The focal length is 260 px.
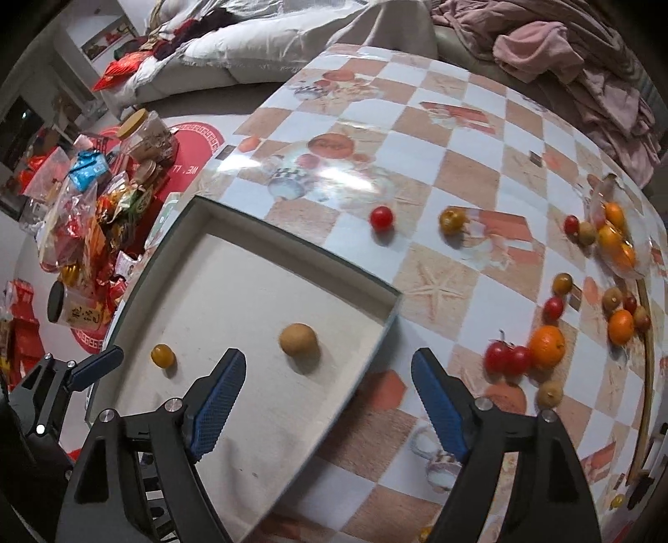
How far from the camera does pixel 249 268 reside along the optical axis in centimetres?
21.8

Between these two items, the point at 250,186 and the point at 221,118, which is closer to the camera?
the point at 250,186

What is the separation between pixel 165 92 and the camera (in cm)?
122.9

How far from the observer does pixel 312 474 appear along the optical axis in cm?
16.4

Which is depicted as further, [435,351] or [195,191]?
[195,191]

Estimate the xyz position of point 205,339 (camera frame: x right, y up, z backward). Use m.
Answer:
(-0.107, -0.047, -0.203)

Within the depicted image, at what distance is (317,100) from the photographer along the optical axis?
282 millimetres

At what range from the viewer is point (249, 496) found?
0.513 ft

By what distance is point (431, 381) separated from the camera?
0.093 m

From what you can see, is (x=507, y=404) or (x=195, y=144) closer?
(x=507, y=404)

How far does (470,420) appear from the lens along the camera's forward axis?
66 mm

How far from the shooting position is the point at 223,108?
1.183m

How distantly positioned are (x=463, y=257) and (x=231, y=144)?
0.974 ft

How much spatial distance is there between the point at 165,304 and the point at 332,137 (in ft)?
0.830

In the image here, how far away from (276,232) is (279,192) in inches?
2.79

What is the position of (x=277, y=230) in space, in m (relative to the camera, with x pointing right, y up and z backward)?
(-0.038, 0.042, -0.191)

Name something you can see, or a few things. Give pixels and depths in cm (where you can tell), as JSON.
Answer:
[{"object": "yellow fruit", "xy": [162, 355], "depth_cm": 18.4}, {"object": "clear bag", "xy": [614, 234]}, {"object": "brown fruit", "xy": [297, 338], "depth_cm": 17.0}, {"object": "red tomato", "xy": [381, 217], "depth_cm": 19.9}]

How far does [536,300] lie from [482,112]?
0.260 m
